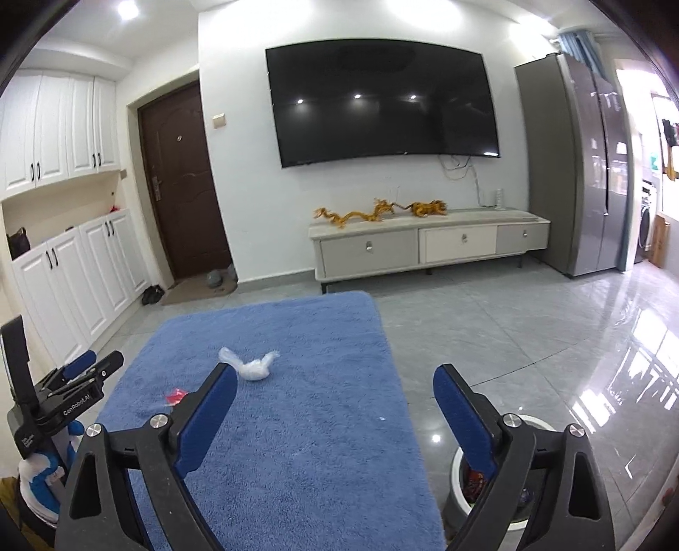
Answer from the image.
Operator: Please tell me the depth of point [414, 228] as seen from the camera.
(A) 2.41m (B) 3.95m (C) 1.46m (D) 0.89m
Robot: (C) 1.46m
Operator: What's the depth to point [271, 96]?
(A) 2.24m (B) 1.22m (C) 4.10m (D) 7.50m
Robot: (B) 1.22m
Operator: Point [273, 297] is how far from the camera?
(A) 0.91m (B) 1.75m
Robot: (B) 1.75m
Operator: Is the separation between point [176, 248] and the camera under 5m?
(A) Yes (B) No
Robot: (A) Yes
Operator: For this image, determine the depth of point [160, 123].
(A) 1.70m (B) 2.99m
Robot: (A) 1.70m
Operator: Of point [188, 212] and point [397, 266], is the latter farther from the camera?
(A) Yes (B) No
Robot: (B) No
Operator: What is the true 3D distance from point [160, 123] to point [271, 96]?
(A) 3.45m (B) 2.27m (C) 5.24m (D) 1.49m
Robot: (D) 1.49m
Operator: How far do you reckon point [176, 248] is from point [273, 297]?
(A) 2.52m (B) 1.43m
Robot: (B) 1.43m
